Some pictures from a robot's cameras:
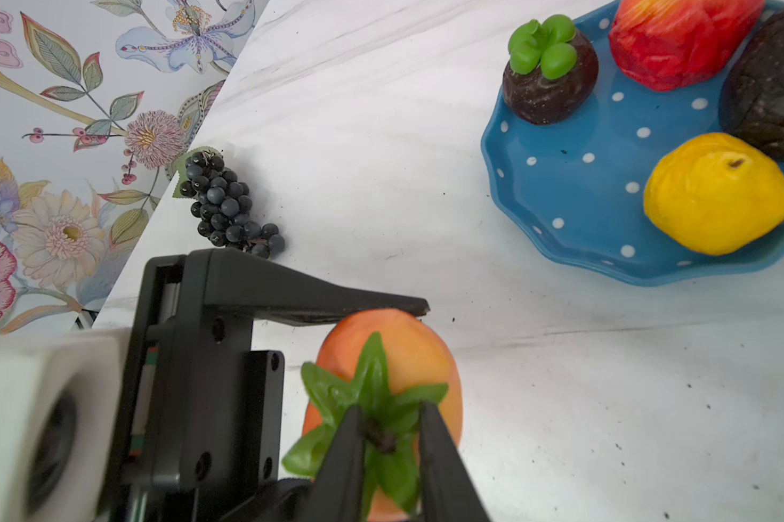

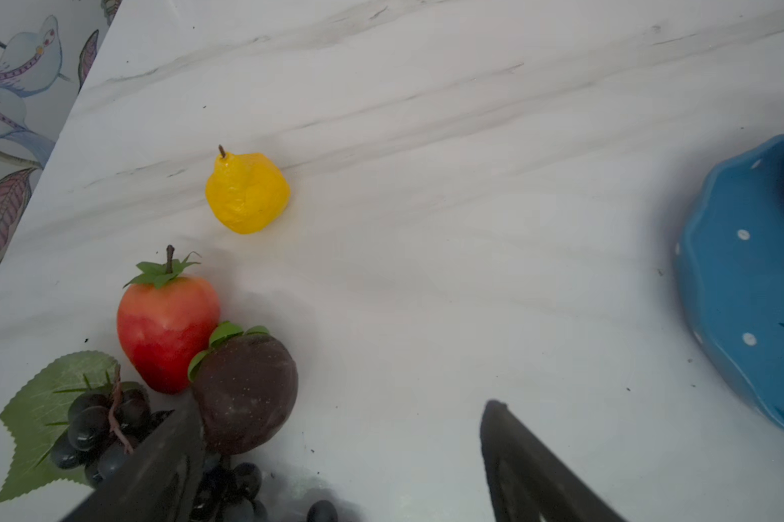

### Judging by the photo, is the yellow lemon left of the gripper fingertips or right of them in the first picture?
right

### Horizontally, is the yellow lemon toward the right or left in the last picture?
left

